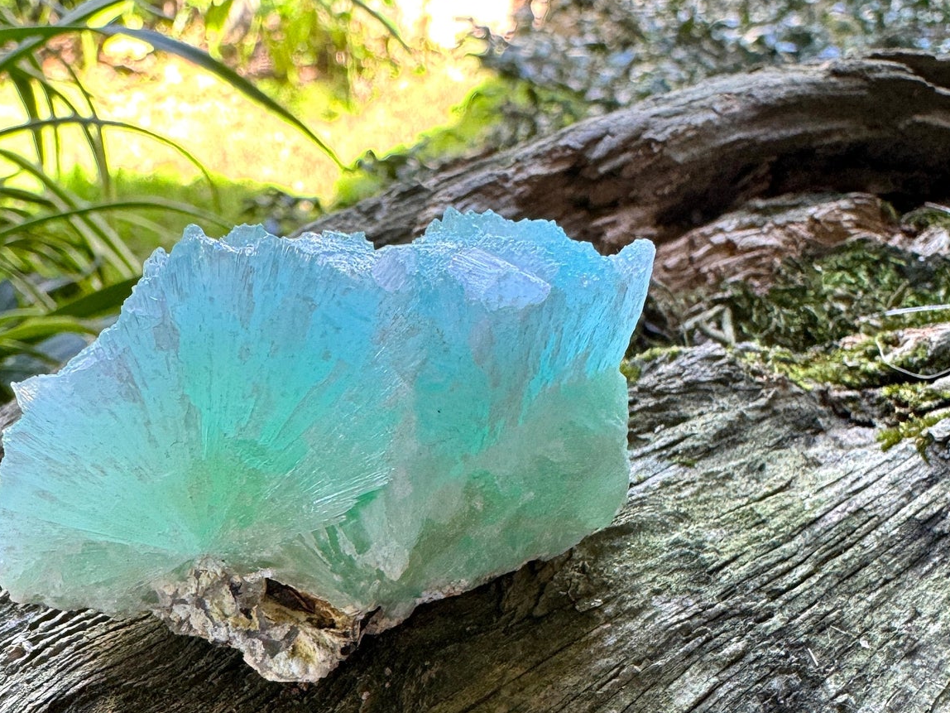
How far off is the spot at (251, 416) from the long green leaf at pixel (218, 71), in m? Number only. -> 0.287
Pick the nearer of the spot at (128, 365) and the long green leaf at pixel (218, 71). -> spot at (128, 365)
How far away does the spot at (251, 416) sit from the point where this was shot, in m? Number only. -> 0.388
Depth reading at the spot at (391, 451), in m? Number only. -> 0.392
